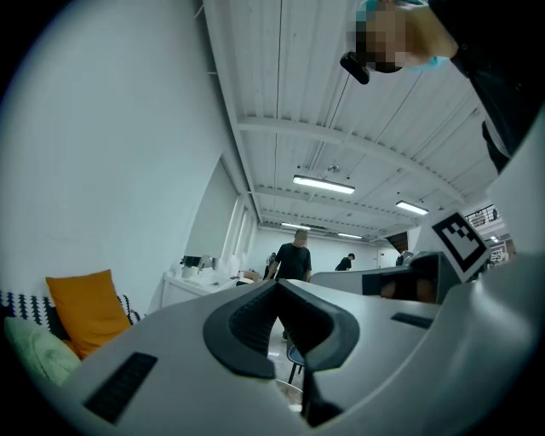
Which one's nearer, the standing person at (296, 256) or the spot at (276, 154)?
The standing person at (296, 256)
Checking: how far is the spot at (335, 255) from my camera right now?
453.0 cm
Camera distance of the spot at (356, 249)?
457.7 cm
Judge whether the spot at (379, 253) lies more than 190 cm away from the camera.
Yes
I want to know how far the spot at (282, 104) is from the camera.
132.2 cm
